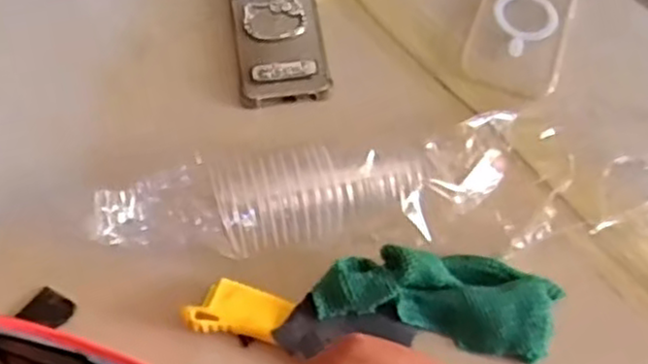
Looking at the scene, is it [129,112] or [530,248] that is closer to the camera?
[530,248]

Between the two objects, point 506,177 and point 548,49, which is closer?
point 506,177

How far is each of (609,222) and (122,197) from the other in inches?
13.74

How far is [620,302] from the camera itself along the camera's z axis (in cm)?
52.5

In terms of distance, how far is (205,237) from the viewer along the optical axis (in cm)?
52.1

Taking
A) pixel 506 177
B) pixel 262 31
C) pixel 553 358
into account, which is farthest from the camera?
pixel 262 31

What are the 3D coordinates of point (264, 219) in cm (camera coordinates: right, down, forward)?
(-4.1, 2.6, 50.6)

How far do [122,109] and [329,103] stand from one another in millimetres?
168

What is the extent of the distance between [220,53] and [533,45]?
0.270 meters

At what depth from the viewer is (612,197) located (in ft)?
1.797

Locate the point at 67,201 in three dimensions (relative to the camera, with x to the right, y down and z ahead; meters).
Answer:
(-0.194, 0.014, 0.566)

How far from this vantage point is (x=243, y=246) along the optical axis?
0.510 m

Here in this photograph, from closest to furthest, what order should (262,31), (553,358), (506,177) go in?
(553,358)
(506,177)
(262,31)

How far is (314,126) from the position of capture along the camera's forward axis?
59.6 cm

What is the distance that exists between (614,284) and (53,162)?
17.22 inches

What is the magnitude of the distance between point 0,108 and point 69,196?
0.108 metres

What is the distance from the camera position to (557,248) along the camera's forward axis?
0.530 m

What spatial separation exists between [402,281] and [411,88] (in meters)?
0.192

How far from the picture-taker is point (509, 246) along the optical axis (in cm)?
52.2

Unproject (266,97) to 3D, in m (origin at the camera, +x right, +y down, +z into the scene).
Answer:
(-0.047, -0.069, 0.605)

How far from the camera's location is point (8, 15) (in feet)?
2.155

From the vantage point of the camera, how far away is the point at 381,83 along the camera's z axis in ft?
2.038
